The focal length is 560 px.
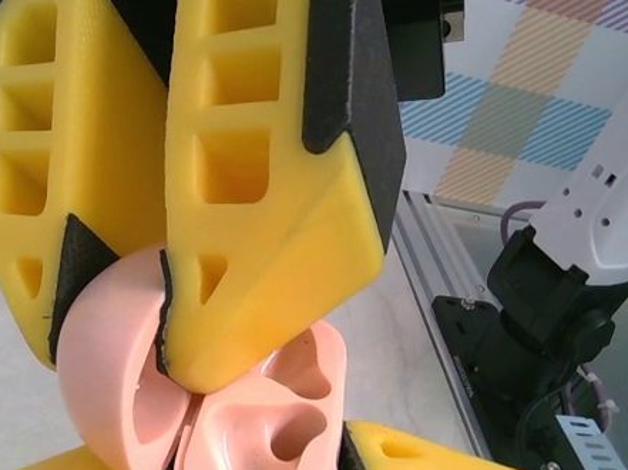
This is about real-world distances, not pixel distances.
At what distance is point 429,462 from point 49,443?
0.335 meters

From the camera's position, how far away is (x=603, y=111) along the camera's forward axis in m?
0.732

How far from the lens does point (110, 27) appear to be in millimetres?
87

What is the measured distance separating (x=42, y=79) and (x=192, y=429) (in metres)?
0.056

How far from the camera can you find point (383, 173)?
0.083 m

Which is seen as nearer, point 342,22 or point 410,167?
point 342,22

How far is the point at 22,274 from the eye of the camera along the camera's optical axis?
76mm

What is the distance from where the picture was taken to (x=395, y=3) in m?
0.118

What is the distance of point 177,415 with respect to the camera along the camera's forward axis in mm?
71

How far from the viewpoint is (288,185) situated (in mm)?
67

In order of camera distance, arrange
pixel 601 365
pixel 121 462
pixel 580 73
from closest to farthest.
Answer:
pixel 121 462, pixel 601 365, pixel 580 73

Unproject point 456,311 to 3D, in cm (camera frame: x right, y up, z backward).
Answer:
(13.8, -7.5, -56.3)

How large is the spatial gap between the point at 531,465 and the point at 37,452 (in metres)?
0.352

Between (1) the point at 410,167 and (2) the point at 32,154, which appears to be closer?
(2) the point at 32,154

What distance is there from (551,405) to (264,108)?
1.613 ft

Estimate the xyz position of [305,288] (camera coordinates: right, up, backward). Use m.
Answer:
(-0.001, -0.007, -0.077)

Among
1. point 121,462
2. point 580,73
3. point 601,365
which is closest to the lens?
point 121,462

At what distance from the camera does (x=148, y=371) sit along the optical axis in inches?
2.74

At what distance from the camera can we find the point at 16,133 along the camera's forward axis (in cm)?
8.0

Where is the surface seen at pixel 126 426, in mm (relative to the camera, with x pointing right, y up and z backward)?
(-21, -21, -60)

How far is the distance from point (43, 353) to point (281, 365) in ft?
0.118

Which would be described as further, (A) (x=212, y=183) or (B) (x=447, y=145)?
(B) (x=447, y=145)
